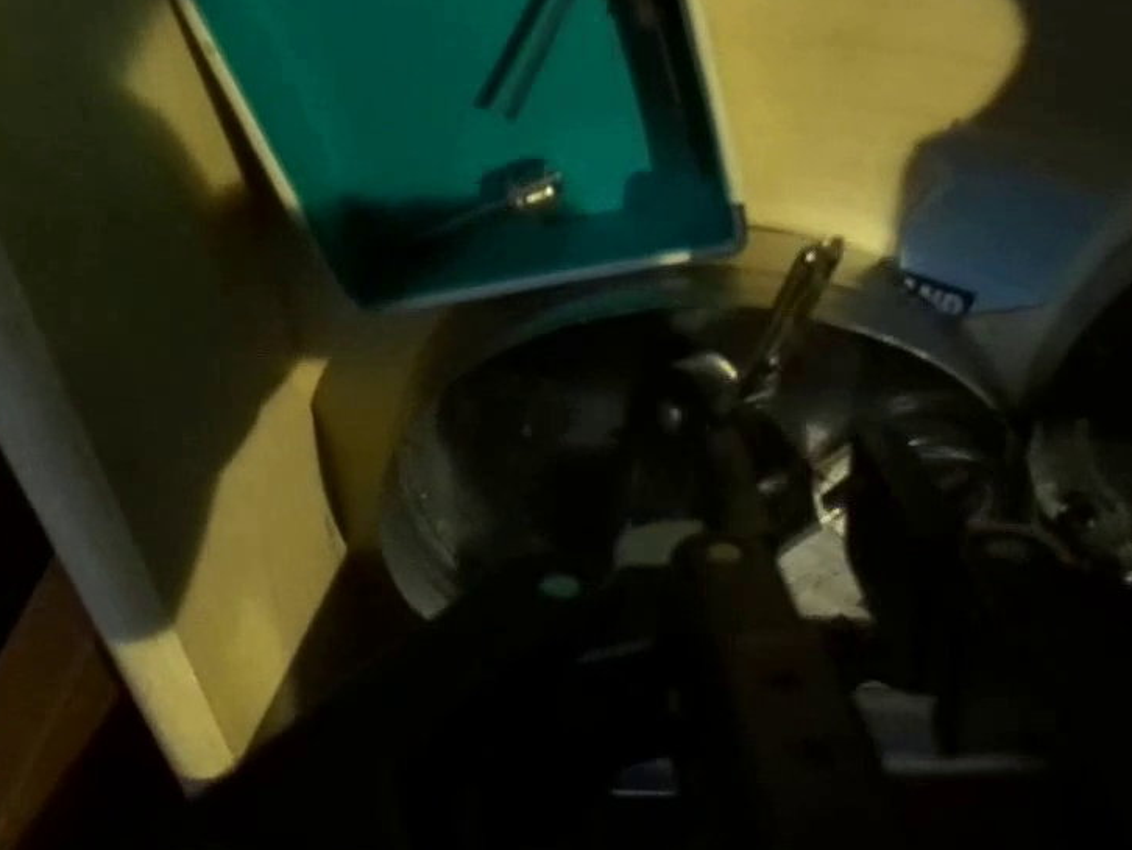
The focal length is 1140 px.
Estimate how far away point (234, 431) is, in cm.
19.6
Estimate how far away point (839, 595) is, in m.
0.240
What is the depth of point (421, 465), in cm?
23.8
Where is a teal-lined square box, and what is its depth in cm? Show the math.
Location: (300, 30)
Endpoints: (236, 111), (689, 8)
Size in pixels = √((689 − 236)² + (111 − 8)²) = 465 px
Actual size ≈ 7.0 cm
Distance = focal length × actual size / size in pixels = 1140 × 7.0 / 465 = 17.2 cm
